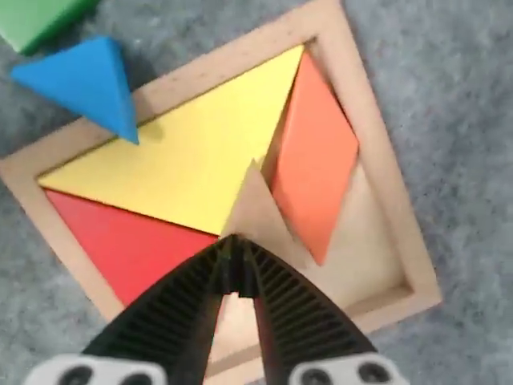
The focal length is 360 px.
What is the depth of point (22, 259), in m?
0.14
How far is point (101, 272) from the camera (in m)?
0.13
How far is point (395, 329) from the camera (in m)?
0.16
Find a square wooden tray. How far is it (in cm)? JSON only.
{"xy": [385, 284], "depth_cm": 14.6}
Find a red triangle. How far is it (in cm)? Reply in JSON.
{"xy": [134, 248], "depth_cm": 12.8}
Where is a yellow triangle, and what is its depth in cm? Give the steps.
Position in the image: (182, 176)
Opposite edges: (169, 112), (225, 221)
Apparent span = sqrt((225 - 169)**2 + (221 - 112)**2) = 123 px
True span ~ 4.1 cm
Distance = focal length * true span / apparent span = 360 * 4.1 / 123 = 12.0 cm
